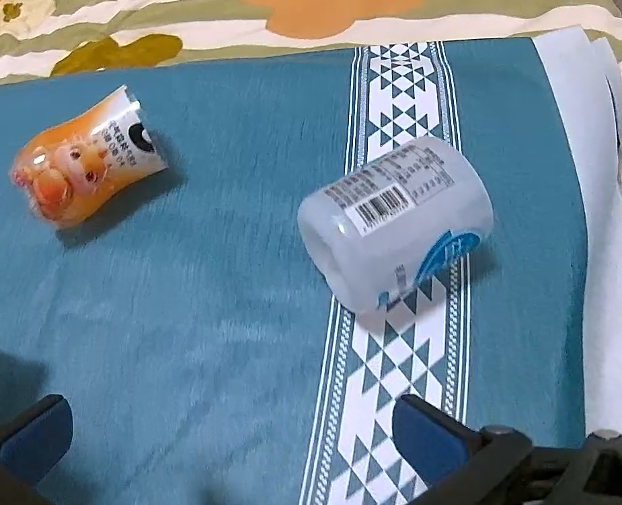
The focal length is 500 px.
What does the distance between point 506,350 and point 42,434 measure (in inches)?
8.09

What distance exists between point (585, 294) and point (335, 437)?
5.41 inches

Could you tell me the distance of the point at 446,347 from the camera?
0.234 m

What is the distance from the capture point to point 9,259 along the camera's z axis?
0.287m

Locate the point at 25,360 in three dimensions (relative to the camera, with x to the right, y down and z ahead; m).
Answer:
(-0.163, 0.062, 0.250)

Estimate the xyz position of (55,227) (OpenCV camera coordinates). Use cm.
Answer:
(-16.5, -1.8, 29.7)

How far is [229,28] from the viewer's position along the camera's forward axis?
0.682m

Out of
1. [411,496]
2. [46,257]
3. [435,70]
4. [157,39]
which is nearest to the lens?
[411,496]

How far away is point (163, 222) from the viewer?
28.7 centimetres

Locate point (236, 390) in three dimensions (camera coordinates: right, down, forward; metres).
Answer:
(-0.035, 0.066, 0.234)

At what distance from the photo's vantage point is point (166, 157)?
0.315 meters

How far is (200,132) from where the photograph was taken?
32.2cm

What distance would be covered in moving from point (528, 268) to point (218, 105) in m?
0.225

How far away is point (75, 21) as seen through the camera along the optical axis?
30.92 inches

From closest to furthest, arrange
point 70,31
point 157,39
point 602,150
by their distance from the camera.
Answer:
point 602,150
point 157,39
point 70,31

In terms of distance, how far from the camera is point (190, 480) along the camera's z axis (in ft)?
0.697

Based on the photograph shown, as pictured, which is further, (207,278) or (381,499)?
(207,278)

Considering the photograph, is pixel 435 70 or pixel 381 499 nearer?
pixel 381 499

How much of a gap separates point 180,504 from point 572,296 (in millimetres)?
221

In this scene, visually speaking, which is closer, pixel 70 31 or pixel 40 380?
pixel 40 380

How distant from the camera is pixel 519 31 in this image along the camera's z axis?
0.588 meters

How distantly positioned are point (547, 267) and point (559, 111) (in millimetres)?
123

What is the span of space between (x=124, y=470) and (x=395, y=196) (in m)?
0.180
